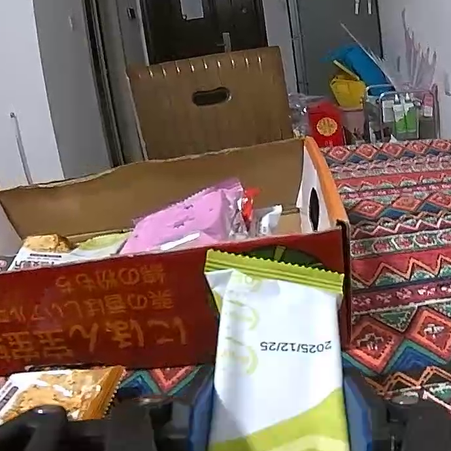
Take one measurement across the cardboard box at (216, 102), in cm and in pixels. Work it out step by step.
Real span ≈ 37.0 cm
Edges: (137, 114), (286, 92)
Apparent span = sqrt((286 - 137)^2 + (114 - 92)^2) = 151 px
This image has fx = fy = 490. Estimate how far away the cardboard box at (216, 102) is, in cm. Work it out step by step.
Distance from the camera = focal length * real span / apparent span = 490 * 37.0 / 151 = 120.1 cm
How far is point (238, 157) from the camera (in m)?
0.42
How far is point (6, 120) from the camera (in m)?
2.48
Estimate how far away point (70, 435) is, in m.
0.09
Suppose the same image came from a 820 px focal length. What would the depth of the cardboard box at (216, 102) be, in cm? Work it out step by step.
Distance from the camera = focal length * real span / apparent span = 820 * 37.0 / 151 = 200.9 cm
